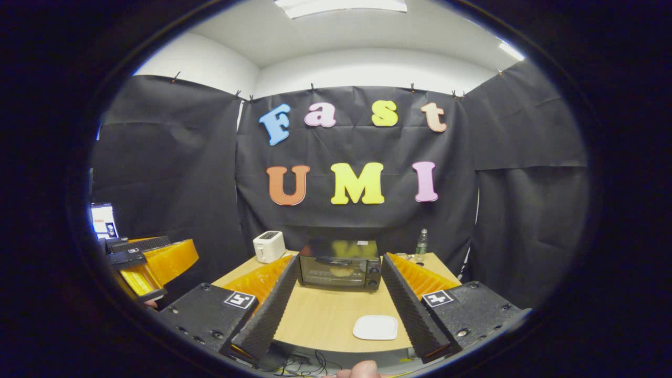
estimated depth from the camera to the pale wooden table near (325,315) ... 0.453 m
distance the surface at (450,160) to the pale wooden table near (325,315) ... 1.326 m
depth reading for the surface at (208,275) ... 0.850 m
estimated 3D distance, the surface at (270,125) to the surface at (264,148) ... 0.208 m
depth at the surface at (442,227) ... 1.046 m
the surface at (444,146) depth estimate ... 1.024 m
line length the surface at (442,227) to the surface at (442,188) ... 0.329 m
